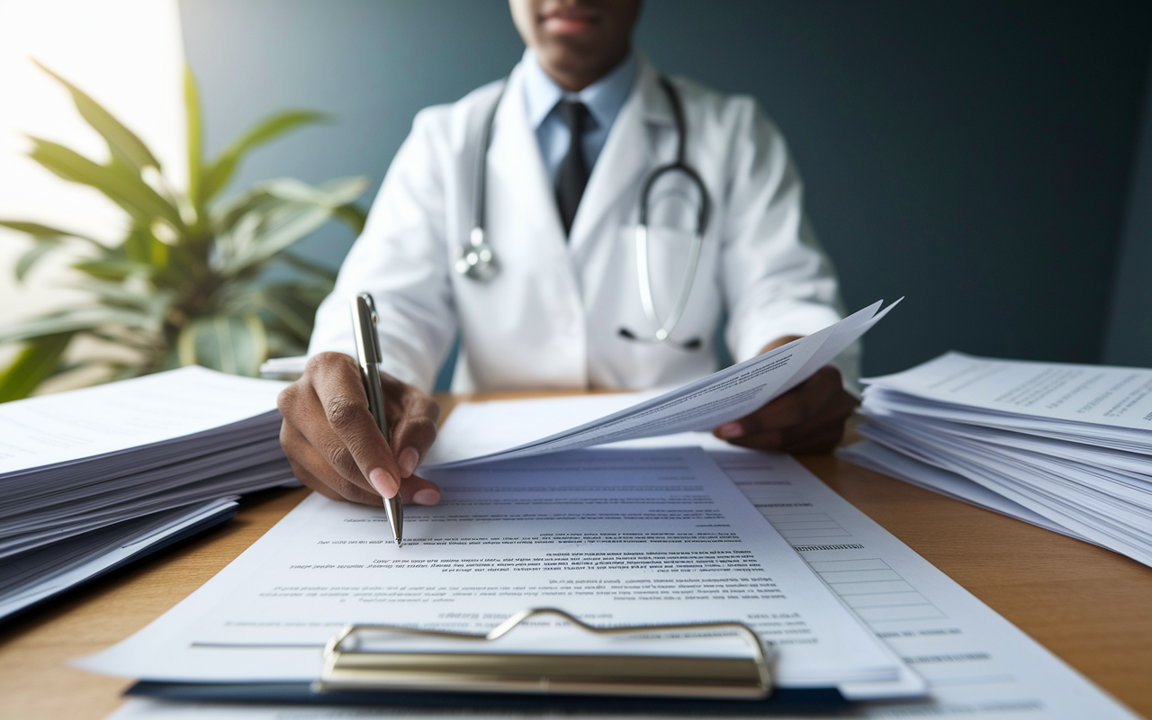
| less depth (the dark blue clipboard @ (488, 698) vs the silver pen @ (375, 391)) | dark blue clipboard |
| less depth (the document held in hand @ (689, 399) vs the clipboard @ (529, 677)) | clipboard |
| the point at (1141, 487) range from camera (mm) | 312 |
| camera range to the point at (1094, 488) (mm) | 329 |
